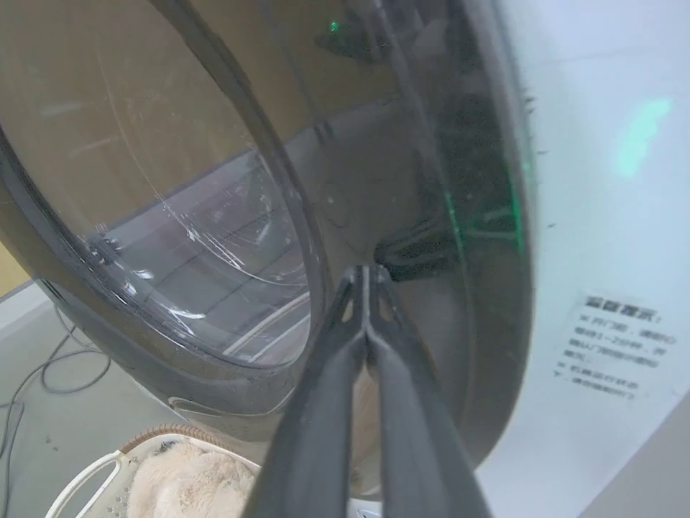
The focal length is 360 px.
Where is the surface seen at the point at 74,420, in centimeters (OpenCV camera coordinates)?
(-49.1, 29.3, 63.9)

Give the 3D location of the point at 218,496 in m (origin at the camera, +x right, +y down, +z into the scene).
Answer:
(-0.137, 0.257, 0.381)

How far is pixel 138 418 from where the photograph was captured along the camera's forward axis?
0.63 m

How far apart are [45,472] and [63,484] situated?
1.88 inches

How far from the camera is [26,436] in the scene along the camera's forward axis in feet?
2.03

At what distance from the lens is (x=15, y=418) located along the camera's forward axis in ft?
2.13

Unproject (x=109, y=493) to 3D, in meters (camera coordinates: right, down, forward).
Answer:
(-0.278, 0.276, 0.412)

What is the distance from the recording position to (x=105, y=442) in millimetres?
599

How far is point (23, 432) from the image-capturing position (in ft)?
2.05

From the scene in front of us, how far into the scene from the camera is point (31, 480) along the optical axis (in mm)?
554

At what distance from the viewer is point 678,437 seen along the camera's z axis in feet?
1.69

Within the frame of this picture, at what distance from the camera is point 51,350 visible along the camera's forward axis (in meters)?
0.78

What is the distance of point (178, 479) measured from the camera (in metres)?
0.40

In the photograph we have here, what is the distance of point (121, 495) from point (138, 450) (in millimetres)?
51
